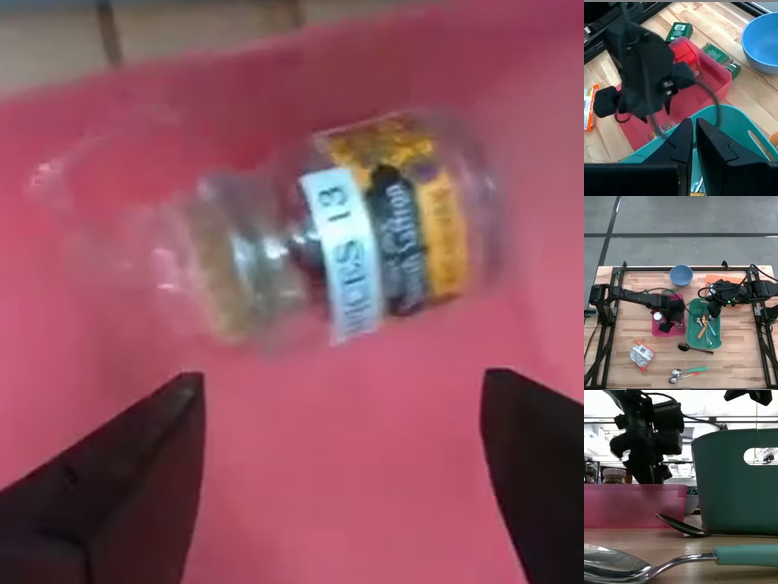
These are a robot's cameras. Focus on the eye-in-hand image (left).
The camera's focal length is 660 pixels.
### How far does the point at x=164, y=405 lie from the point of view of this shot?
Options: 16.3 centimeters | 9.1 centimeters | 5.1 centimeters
9.1 centimeters

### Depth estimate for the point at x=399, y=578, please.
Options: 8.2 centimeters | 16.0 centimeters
16.0 centimeters

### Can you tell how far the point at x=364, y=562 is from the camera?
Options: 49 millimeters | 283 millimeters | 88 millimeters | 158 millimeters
158 millimeters

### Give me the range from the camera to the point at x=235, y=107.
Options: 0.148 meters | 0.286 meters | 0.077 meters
0.148 meters

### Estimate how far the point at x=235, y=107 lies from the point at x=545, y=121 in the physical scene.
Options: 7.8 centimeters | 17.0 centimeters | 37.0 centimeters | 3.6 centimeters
7.8 centimeters

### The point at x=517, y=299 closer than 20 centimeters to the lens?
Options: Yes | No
Yes

